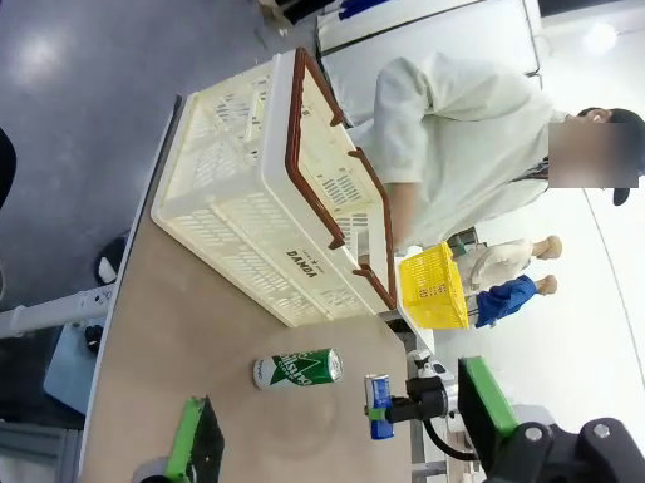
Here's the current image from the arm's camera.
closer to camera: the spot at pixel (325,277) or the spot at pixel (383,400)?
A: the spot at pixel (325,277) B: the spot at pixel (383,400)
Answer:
A: the spot at pixel (325,277)
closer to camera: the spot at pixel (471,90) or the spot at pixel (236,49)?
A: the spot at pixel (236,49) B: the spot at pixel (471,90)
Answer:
B: the spot at pixel (471,90)
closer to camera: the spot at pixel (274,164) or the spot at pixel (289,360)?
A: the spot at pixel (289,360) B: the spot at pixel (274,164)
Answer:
B: the spot at pixel (274,164)
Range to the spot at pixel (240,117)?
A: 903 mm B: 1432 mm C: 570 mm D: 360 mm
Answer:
C: 570 mm
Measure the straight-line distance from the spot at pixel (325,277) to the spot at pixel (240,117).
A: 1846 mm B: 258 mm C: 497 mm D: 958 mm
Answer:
B: 258 mm
